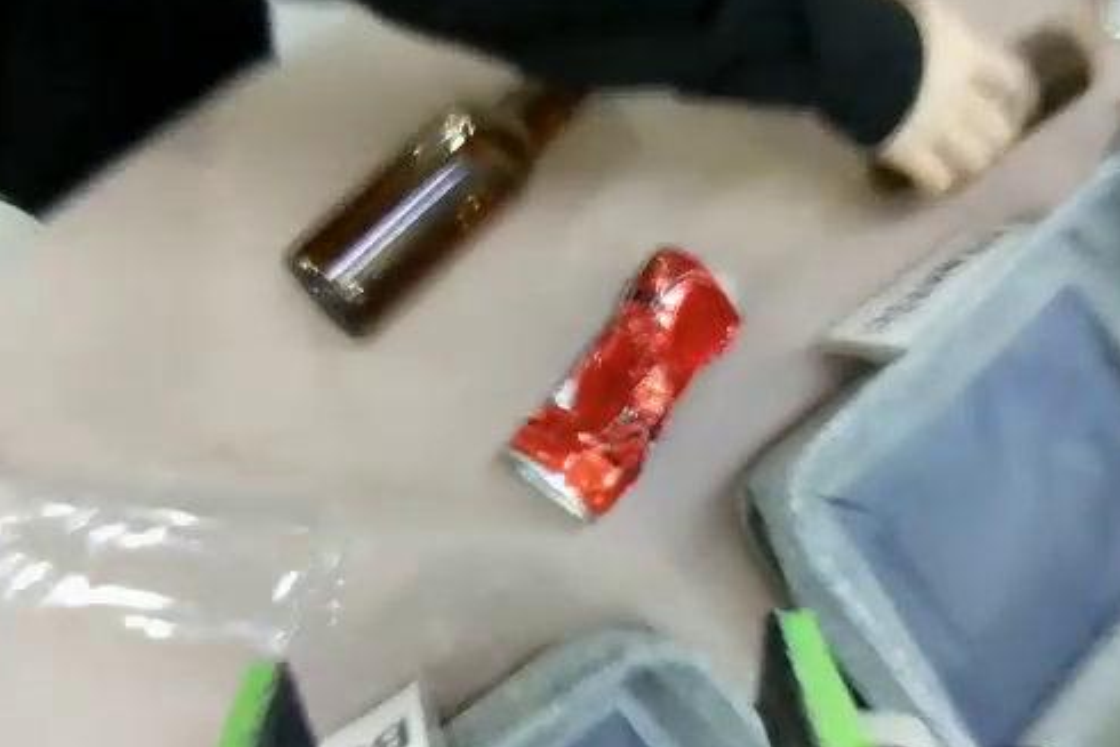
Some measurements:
I'm wondering whether the shiny red crushed can is less wide than 0.03 m. Yes or no? no
